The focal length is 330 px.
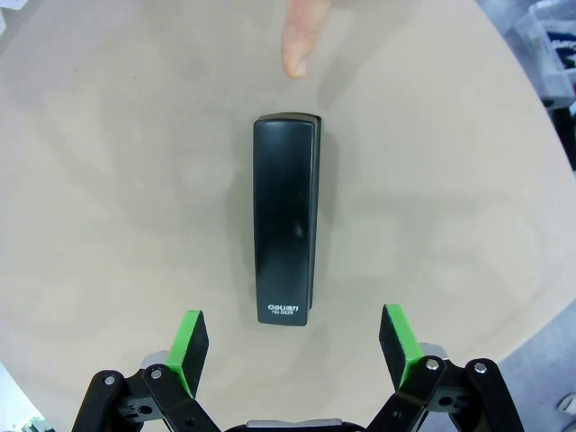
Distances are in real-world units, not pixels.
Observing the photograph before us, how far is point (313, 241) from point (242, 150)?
0.238 ft

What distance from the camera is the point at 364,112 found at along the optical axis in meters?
0.185

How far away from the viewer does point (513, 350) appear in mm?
209

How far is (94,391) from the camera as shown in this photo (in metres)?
0.080

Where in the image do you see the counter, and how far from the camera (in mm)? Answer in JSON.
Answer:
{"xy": [108, 180], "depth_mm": 207}

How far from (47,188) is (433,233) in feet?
0.953

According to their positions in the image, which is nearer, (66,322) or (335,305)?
(335,305)

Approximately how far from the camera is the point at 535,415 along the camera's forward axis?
1.212 m

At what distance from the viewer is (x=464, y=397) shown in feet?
0.273

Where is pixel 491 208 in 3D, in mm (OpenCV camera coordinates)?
(135, -9, 188)

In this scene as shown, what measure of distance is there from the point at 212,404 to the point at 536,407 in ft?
6.332

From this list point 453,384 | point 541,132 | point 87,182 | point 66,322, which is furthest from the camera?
point 66,322

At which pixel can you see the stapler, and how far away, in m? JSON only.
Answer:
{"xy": [286, 229], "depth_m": 0.154}

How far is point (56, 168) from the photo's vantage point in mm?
209

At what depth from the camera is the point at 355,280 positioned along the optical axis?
0.206 m

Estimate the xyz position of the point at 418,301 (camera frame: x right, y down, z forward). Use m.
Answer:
(0.088, 0.054, 0.205)

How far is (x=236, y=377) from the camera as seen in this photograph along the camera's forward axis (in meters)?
0.229

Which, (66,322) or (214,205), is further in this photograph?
(66,322)

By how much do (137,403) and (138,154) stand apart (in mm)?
164
